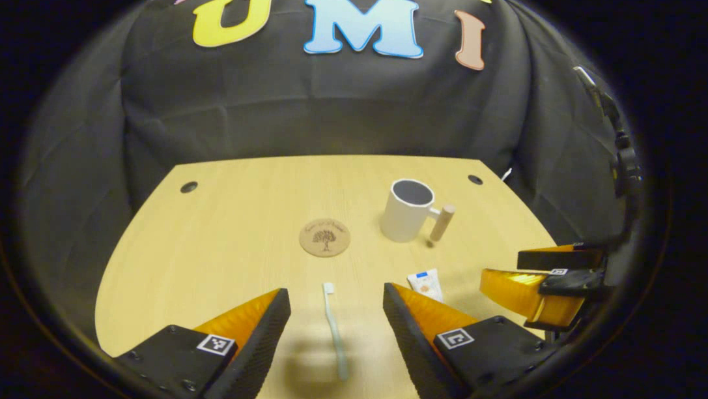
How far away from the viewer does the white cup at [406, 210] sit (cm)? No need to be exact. About 33 centimetres.
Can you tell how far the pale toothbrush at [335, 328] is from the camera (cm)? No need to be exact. About 22 centimetres.
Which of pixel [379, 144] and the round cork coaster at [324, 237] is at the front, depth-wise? The round cork coaster at [324, 237].
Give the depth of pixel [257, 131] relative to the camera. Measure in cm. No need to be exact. About 59 centimetres.
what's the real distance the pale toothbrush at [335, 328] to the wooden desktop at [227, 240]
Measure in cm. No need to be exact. About 26 centimetres.
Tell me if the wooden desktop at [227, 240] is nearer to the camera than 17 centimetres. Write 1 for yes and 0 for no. 0
